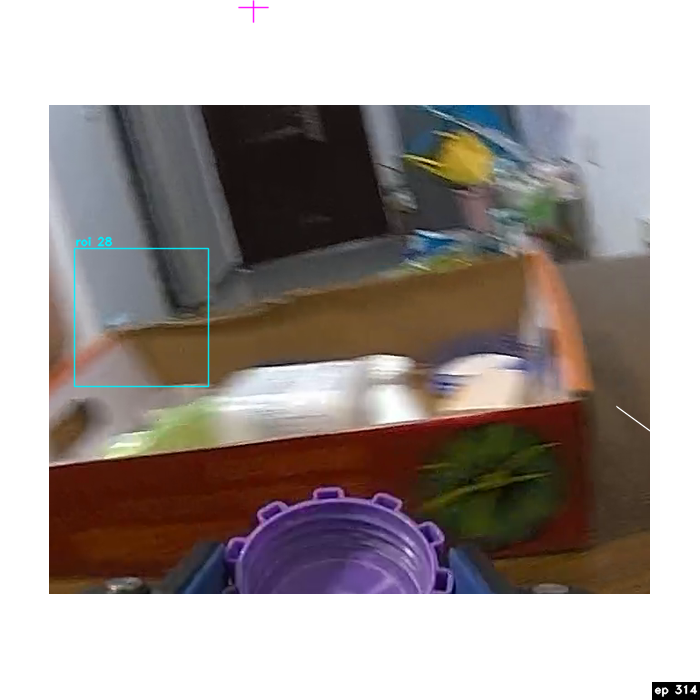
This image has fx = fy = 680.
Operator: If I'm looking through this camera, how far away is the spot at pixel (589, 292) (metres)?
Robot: Around 0.56 m
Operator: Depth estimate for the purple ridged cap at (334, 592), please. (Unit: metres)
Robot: Around 0.15 m
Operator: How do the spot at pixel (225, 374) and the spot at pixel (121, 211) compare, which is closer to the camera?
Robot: The spot at pixel (225, 374)
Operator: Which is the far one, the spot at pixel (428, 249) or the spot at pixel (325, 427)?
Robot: The spot at pixel (428, 249)
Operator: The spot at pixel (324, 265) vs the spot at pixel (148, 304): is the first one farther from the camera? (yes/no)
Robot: Yes
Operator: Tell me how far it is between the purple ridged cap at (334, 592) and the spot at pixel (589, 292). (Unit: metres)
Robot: Around 0.48 m
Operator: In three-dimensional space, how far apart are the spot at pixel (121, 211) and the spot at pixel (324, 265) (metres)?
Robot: Around 1.59 m
